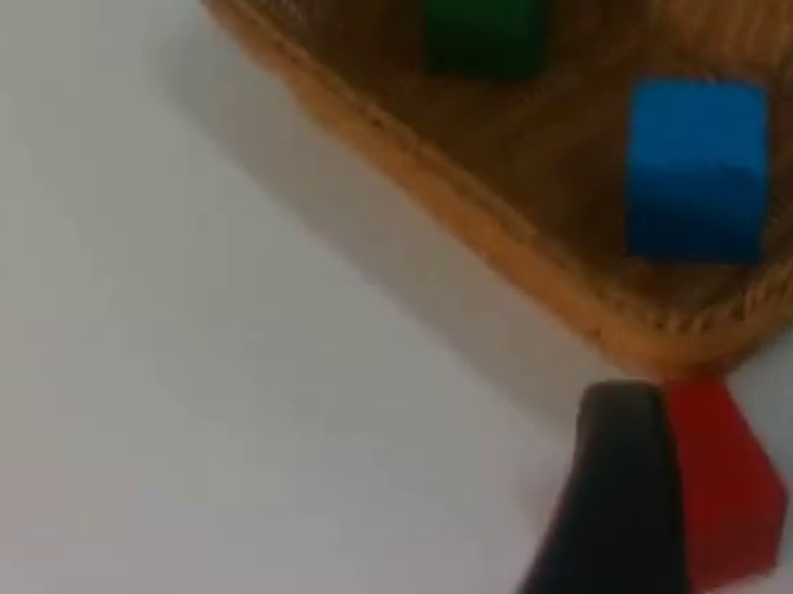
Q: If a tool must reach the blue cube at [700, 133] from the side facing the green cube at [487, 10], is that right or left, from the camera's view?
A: left
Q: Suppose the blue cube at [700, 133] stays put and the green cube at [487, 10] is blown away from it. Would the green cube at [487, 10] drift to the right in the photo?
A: no
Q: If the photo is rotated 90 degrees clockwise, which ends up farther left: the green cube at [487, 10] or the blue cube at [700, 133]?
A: the blue cube
